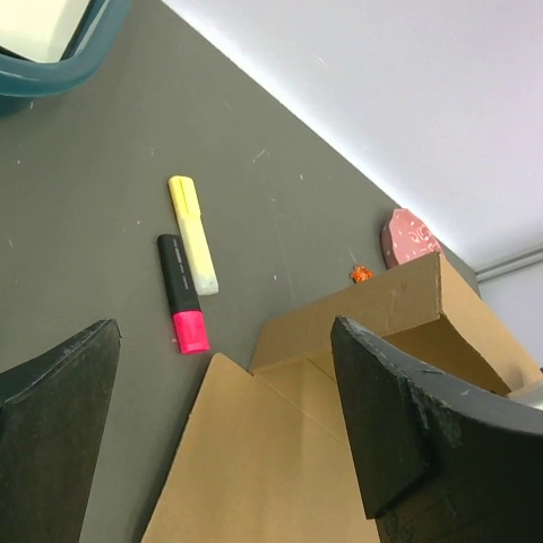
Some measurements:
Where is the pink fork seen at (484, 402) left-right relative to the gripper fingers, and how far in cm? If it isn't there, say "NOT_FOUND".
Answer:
NOT_FOUND
how far r the fingers from the box seen at (260, 464)
Answer in cm. If it isn't there, say "NOT_FOUND".
Answer:
26.5 cm
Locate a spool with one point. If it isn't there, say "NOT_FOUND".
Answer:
NOT_FOUND
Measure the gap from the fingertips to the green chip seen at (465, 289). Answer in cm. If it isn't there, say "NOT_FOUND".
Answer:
NOT_FOUND
